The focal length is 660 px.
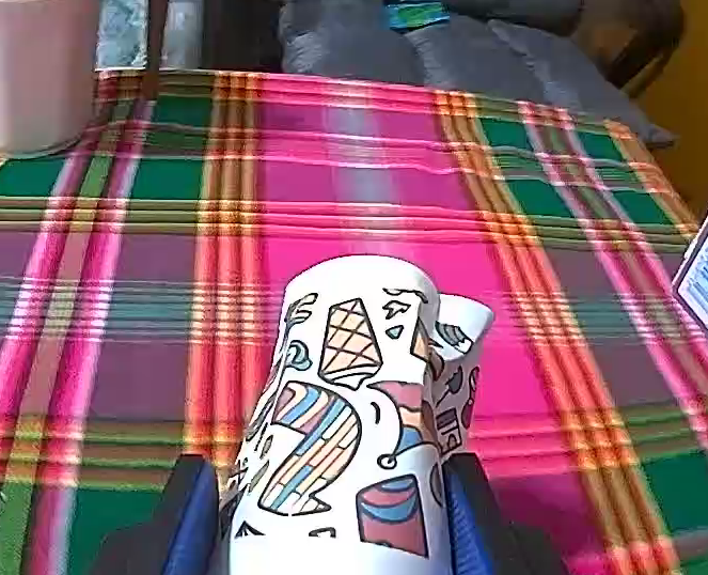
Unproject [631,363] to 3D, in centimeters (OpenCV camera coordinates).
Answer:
(12.6, 3.4, 27.7)

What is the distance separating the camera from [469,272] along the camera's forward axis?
0.304 meters

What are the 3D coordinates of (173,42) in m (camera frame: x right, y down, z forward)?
(-0.235, -0.323, 0.799)

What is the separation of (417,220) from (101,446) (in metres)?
0.190

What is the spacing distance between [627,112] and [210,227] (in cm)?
50.0

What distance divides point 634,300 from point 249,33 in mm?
478

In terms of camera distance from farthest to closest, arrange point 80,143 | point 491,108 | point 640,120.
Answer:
point 640,120, point 491,108, point 80,143

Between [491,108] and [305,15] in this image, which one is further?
[305,15]

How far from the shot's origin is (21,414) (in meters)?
0.207

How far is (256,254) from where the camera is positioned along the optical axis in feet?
0.948

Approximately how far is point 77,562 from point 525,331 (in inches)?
7.96

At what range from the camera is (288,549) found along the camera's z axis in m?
0.091

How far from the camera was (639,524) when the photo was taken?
0.214m

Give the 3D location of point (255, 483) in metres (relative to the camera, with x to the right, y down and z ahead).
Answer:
(-0.016, 0.032, 0.102)

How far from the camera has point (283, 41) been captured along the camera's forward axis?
0.646m

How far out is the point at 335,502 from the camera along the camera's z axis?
0.094 m

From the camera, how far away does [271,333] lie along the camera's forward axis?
25.6 cm

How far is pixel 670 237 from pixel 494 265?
0.435 feet

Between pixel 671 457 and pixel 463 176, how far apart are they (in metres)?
0.194

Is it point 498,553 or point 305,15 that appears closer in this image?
point 498,553

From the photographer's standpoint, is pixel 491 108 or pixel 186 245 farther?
pixel 491 108

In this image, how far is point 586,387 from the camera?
261mm

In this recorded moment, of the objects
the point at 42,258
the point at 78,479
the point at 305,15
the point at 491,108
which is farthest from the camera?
the point at 305,15
